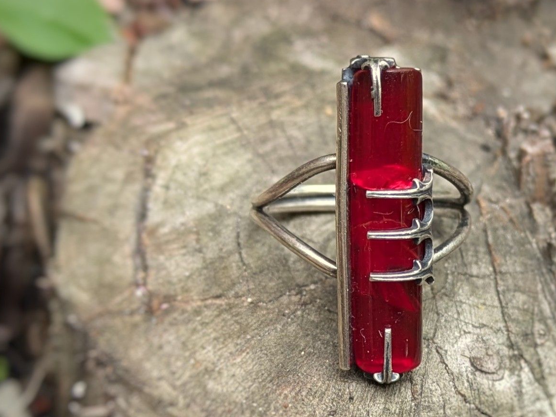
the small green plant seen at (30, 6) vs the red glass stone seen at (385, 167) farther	the small green plant
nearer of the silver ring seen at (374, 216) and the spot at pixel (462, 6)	the silver ring seen at (374, 216)
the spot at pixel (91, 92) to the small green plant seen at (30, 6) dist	1.3 centimetres
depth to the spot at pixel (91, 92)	15.0 centimetres
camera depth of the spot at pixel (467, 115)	14.3 centimetres
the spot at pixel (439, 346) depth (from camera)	13.3 centimetres
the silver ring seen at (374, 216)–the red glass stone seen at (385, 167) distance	0.5 centimetres
